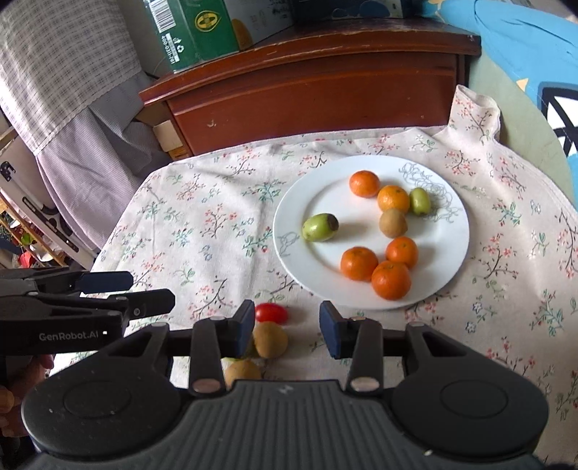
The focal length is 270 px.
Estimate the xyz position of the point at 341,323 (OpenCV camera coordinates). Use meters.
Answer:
(0.022, 0.031, 0.101)

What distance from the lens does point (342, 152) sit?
0.353 metres

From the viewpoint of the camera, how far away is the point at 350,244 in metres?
0.258

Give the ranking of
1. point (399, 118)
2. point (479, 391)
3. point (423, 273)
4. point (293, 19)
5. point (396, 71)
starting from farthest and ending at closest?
point (293, 19) → point (399, 118) → point (396, 71) → point (423, 273) → point (479, 391)

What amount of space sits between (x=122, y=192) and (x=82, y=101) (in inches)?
9.90

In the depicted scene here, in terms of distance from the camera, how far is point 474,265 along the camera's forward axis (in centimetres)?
20.6

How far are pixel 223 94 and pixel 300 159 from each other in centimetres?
14.8

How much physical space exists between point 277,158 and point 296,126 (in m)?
0.060

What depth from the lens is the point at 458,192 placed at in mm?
258

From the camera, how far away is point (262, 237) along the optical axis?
0.297m

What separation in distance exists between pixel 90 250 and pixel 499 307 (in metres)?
1.065

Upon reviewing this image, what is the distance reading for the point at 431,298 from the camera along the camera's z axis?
20.3 cm

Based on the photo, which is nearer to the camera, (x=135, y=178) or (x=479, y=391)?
(x=479, y=391)

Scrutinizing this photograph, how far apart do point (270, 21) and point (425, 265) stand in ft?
1.457

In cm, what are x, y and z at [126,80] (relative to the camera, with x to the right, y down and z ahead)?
(-38.8, -40.1, 48.6)

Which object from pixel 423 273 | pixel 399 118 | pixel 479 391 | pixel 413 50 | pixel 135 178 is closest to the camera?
pixel 479 391

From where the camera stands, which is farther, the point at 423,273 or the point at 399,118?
the point at 399,118

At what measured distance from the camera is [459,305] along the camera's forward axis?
188 millimetres

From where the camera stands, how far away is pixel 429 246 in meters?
0.231

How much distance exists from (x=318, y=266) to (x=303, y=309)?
4.2 centimetres

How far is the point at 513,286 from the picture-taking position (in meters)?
0.179

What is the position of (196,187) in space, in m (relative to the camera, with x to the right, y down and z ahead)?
(-0.139, -0.088, 0.402)

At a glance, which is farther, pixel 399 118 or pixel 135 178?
pixel 135 178
